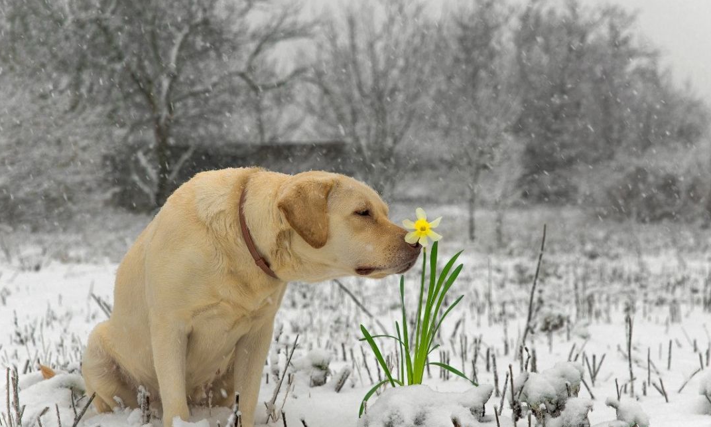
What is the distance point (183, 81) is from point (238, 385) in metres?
16.8

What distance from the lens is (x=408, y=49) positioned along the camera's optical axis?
16.4 m

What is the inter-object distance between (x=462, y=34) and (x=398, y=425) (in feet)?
65.4

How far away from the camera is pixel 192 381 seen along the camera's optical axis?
9.66 ft

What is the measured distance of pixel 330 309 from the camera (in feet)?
23.2

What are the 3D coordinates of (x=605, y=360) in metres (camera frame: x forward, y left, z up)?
(4.50, -1.81, -1.07)

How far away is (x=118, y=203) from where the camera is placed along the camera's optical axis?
18.9 m

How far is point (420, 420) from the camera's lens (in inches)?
91.4

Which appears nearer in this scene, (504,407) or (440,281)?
(440,281)

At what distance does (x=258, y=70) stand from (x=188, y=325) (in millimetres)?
16793

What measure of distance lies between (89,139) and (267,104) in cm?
554

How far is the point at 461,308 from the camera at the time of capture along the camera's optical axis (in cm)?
724

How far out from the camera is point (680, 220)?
20072mm

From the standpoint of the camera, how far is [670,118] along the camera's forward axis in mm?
27344

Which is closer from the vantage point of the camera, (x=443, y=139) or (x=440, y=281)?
(x=440, y=281)

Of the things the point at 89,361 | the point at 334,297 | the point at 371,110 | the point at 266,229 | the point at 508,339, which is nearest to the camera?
the point at 266,229

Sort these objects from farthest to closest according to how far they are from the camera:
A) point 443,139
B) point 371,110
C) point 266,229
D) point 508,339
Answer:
1. point 443,139
2. point 371,110
3. point 508,339
4. point 266,229

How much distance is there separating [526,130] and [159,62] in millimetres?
15306

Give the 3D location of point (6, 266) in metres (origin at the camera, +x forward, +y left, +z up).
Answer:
(9.80, 5.47, -0.83)

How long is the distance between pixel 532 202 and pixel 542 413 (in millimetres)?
25354

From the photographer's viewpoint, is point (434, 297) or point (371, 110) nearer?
point (434, 297)

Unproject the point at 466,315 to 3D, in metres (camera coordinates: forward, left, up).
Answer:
(6.70, -1.20, -1.09)

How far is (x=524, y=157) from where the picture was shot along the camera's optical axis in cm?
2439
